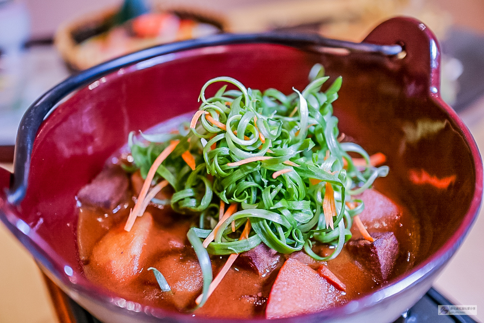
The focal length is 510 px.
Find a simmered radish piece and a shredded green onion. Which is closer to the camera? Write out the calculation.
Simmered radish piece: pixel (300, 292), depth ~ 19.6 cm
Shredded green onion: pixel (256, 180), depth ~ 21.8 cm
Depths: 19.6 < 21.8
Closer to the camera: simmered radish piece
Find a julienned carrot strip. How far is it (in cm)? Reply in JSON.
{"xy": [148, 183], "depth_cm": 23.3}
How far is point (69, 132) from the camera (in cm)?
23.5
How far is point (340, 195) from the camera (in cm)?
22.4
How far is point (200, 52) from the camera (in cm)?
26.9
